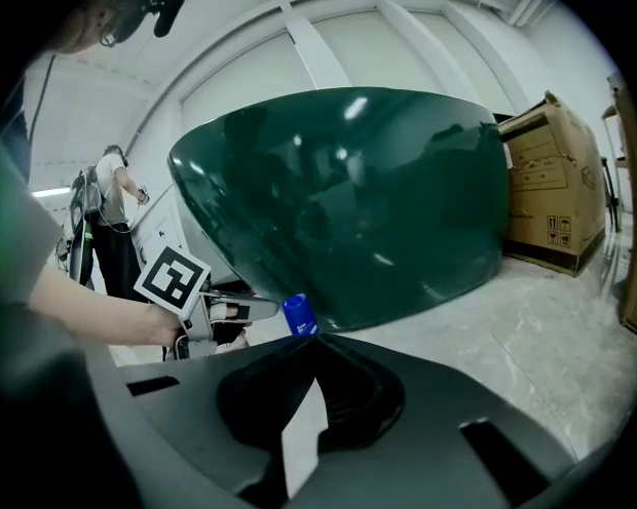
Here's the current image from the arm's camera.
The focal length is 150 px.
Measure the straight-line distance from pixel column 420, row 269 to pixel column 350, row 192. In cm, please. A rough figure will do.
24 centimetres
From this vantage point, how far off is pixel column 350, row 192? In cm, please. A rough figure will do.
27 centimetres
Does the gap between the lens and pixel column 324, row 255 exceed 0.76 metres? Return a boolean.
false
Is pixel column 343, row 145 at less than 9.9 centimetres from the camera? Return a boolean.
false
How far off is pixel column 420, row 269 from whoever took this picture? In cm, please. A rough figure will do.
32 centimetres
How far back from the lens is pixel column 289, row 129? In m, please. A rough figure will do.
0.24 metres
